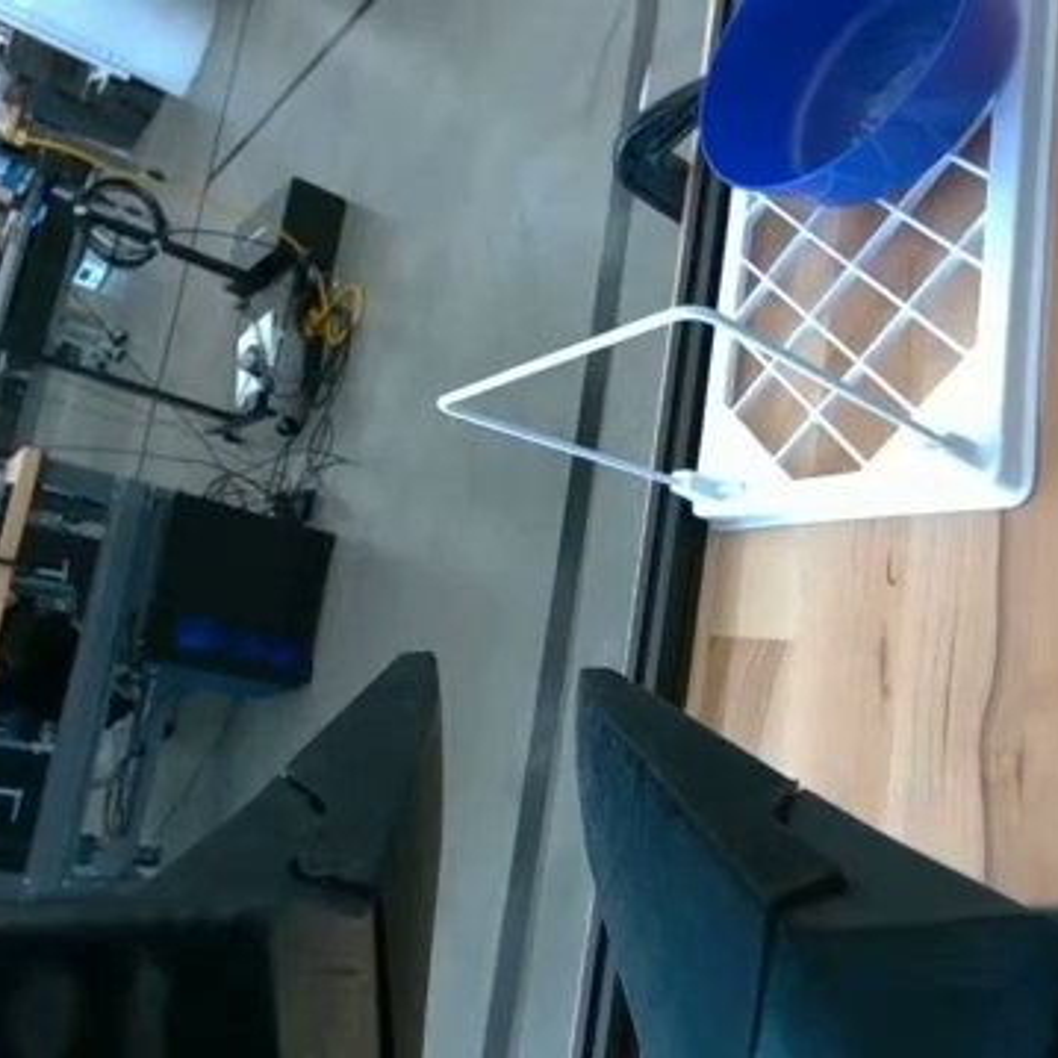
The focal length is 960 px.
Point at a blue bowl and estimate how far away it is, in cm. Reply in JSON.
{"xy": [850, 86], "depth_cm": 39.4}
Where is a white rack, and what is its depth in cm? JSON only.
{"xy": [876, 313], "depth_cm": 36.3}
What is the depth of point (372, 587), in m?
2.488
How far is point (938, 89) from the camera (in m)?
0.321
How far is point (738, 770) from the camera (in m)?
0.079
